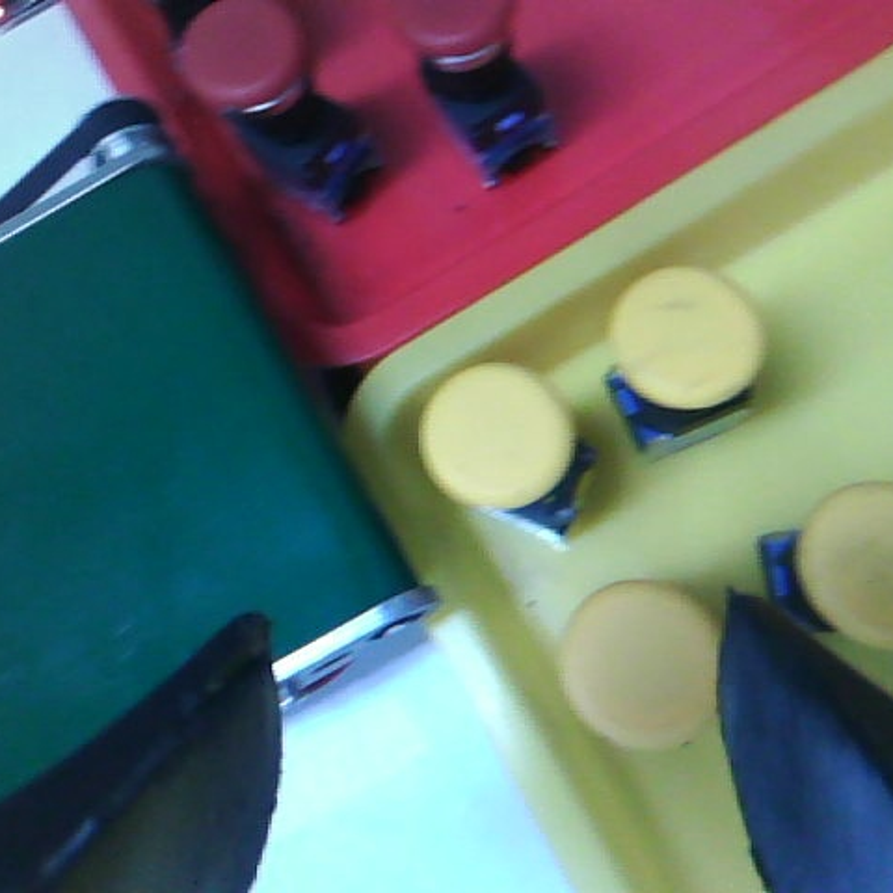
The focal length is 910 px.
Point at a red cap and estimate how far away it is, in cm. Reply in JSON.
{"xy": [240, 54], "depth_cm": 26.9}
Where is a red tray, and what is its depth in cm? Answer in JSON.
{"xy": [657, 82], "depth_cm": 33.4}
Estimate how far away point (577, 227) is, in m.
0.292
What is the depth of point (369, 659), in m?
0.301
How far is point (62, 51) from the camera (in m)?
0.381
